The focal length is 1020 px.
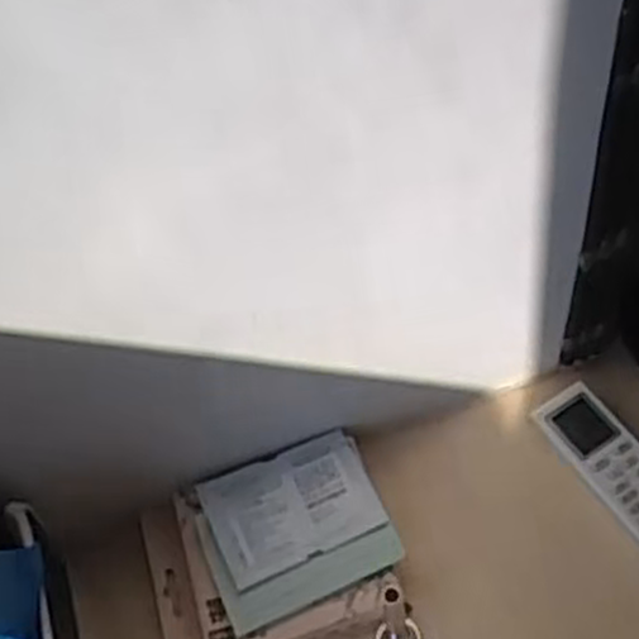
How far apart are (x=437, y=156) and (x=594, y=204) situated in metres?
0.114

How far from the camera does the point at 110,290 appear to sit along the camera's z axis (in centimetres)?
47.5

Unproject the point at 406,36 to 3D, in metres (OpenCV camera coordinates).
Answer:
(0.037, -0.117, 0.421)

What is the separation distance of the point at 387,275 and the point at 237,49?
16.7 centimetres

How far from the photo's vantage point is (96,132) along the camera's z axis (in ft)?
1.344

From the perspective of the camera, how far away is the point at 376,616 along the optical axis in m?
0.583

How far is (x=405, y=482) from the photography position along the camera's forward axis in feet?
2.096

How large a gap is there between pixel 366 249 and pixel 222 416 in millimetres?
167

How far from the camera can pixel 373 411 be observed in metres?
0.654

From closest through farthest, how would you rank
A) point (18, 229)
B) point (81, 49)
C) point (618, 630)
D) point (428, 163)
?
point (81, 49) → point (18, 229) → point (428, 163) → point (618, 630)

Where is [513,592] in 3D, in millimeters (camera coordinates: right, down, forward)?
(115, 161, 589)

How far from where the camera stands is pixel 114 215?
44.3 cm

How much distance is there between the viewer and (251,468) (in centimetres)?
63.9

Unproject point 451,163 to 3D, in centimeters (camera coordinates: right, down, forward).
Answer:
(6.4, -7.5, 48.5)

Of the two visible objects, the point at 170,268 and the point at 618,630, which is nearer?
the point at 170,268

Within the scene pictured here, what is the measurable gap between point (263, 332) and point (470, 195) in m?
0.126

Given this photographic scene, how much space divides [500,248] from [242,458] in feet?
0.699

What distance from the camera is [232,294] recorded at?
19.63 inches

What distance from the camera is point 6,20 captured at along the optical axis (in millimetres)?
368

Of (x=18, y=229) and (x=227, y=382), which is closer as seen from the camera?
(x=18, y=229)

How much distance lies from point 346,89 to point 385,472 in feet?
0.956

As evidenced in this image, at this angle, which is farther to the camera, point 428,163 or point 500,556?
point 500,556

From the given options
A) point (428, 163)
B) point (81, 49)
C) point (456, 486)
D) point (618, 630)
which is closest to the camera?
point (81, 49)
